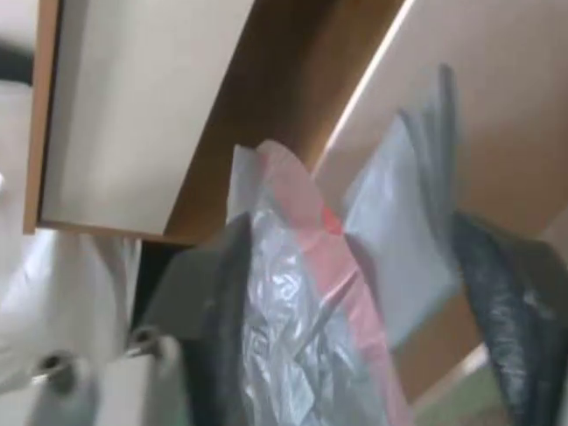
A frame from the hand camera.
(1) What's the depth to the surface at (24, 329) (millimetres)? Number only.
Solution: 541
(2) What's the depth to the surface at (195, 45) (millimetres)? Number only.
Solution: 422
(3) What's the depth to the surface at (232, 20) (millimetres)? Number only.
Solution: 411
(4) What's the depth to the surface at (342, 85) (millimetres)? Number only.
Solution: 621
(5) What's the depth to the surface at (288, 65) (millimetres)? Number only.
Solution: 755
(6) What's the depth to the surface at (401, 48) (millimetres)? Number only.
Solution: 261
